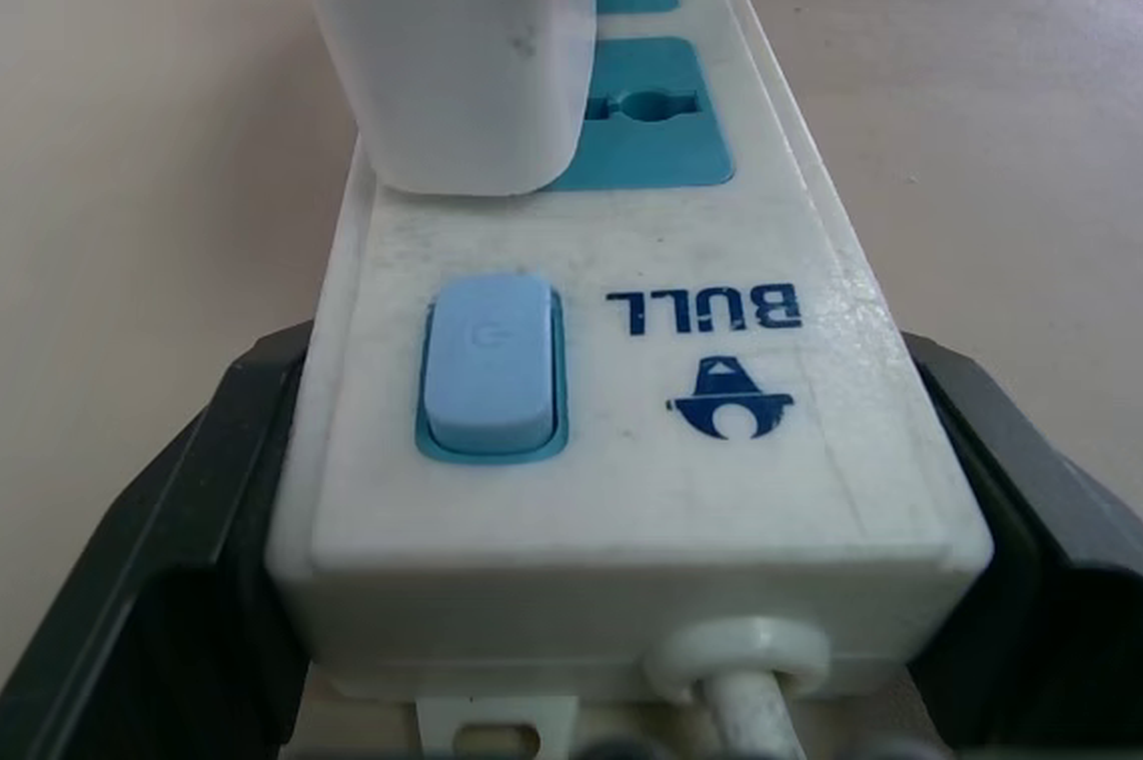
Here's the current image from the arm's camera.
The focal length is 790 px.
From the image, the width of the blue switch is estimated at 1 centimetre.
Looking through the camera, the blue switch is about 7 centimetres away.
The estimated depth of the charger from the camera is 7 centimetres.
